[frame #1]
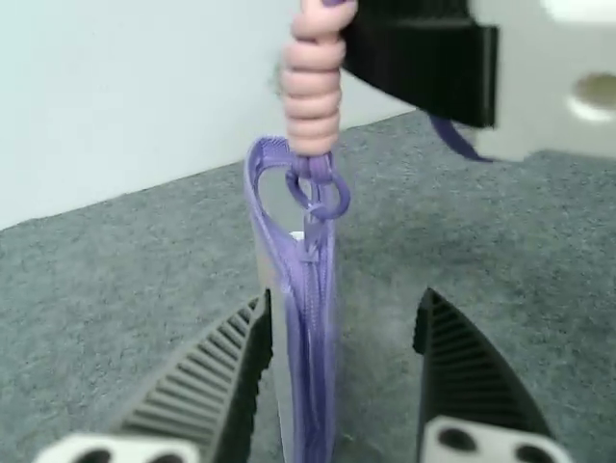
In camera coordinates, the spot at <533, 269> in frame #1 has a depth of 43.5 centimetres.
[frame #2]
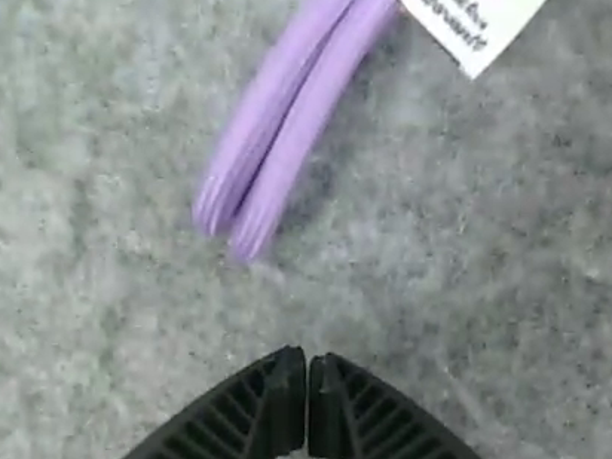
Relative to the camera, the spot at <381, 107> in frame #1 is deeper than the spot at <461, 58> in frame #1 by 53.9 centimetres.
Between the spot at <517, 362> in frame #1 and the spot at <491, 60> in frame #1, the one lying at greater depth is the spot at <517, 362> in frame #1.
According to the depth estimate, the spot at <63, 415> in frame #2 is 13.7 centimetres from the camera.
